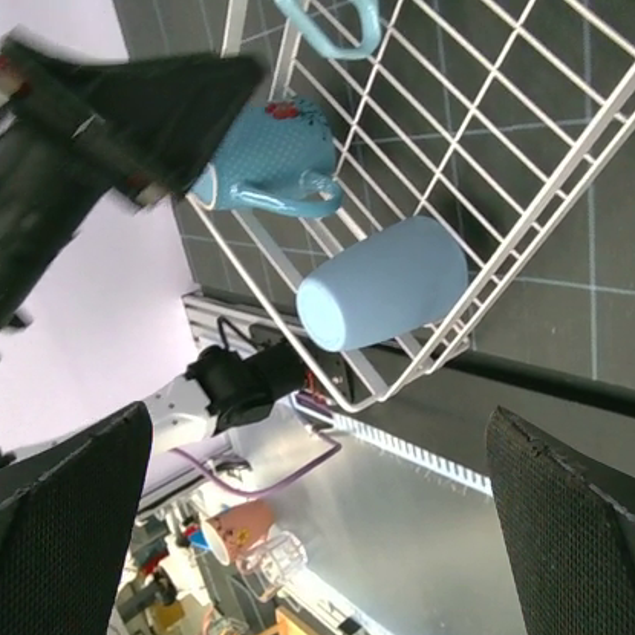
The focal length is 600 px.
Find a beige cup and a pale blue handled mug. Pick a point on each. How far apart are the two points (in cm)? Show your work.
Beige cup: pixel (239, 527), depth ~ 98.6 cm
Pale blue handled mug: pixel (273, 162), depth ~ 45.4 cm
Difference across the image ~ 45.5 cm
Depth difference = 98.6 - 45.4 = 53.2 cm
Distance = sqrt(difference across the image**2 + depth difference**2) = sqrt(45.5**2 + 53.2**2) = 70.0 cm
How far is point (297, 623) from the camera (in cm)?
114.5
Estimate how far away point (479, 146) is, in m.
0.428
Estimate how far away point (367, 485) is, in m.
0.740
